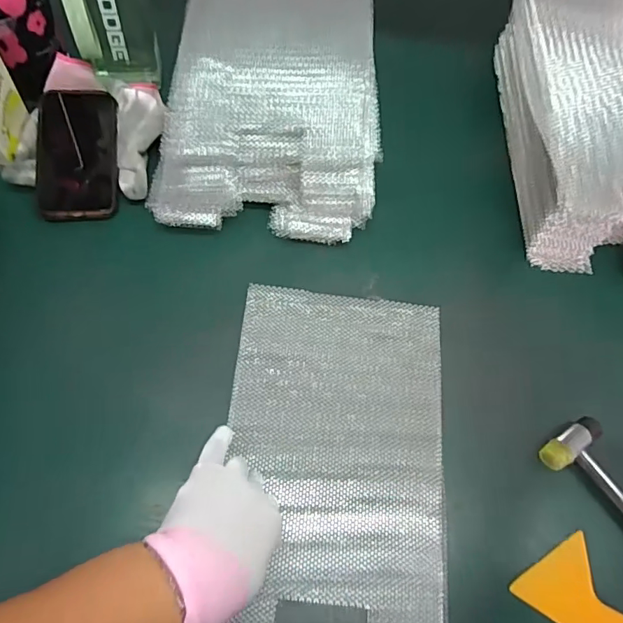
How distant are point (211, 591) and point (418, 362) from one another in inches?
11.51

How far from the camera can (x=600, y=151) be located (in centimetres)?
52.7

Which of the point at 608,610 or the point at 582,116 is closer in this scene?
the point at 608,610

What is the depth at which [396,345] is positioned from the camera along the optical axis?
490mm

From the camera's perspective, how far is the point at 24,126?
0.537 meters

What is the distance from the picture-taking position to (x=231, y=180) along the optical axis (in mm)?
511

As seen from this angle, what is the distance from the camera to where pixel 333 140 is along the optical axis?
0.497 m

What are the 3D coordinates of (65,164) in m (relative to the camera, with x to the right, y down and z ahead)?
(-0.370, -0.216, 0.735)

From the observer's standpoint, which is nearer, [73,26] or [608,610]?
[608,610]

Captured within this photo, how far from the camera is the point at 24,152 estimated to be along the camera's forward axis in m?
0.533

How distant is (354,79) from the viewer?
525 mm

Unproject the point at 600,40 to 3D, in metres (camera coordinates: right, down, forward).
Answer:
(0.317, -0.294, 0.592)

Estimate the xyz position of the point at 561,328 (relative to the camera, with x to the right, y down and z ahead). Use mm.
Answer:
(268, 21, 536)

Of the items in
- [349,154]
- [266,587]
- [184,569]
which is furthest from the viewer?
[349,154]

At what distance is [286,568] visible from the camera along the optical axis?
381 mm

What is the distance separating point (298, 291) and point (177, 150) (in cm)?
18.3

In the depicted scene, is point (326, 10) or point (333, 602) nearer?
point (333, 602)

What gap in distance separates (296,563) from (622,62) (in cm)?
62.4

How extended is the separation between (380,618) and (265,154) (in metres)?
0.448

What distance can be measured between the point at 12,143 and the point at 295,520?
484mm

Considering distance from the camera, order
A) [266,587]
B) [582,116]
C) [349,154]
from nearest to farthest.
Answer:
[266,587], [349,154], [582,116]

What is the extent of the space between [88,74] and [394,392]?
499mm

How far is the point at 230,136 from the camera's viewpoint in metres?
0.502
